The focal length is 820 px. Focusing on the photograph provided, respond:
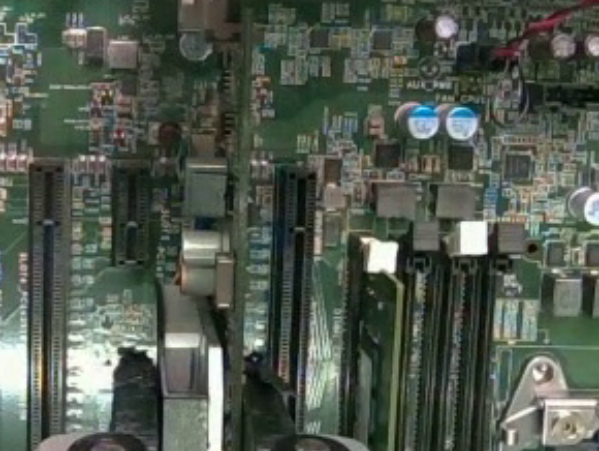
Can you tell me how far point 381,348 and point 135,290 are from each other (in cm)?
6.2

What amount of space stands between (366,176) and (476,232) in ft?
0.098

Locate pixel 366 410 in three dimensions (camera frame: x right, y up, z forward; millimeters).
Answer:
(16, -45, 213)

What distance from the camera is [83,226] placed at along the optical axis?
0.202 metres

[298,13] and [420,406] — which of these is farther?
[420,406]

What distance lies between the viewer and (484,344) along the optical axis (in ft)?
0.734

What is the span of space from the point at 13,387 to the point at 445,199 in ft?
0.394

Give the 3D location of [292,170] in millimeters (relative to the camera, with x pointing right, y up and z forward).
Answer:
(-2, 14, 205)

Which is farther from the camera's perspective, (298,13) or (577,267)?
(577,267)

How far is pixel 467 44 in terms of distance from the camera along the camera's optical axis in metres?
0.208

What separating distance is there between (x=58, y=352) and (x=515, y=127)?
13.0cm

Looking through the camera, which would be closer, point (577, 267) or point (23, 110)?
point (23, 110)

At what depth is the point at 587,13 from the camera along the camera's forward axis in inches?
8.37

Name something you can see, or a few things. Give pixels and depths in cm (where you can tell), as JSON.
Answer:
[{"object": "green motherboard", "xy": [529, 164], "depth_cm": 21.9}, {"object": "gpu", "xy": [195, 400]}]

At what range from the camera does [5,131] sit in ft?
0.635

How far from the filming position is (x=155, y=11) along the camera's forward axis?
195 millimetres

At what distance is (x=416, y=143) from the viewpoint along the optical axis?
21.3cm

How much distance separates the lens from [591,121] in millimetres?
220
